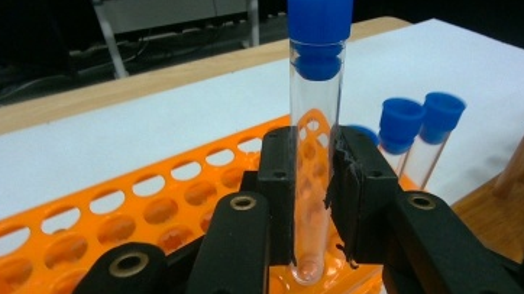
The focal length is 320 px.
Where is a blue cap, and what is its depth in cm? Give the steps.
Pixel: (401, 110)
Opposite edges: (396, 154), (405, 98)
Span in the image = √((405 - 396)² + (154 - 98)²) = 57 px
Actual span ≈ 2.3 cm
Distance from the camera = focal length × actual span / span in the image = 320 × 2.3 / 57 = 12.9 cm
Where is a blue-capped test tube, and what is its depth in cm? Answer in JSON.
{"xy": [445, 106], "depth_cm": 13.1}
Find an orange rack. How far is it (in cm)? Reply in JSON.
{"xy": [149, 206], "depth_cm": 17.1}
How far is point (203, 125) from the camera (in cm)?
30.7
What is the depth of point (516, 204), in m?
0.217
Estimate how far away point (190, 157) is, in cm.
19.9
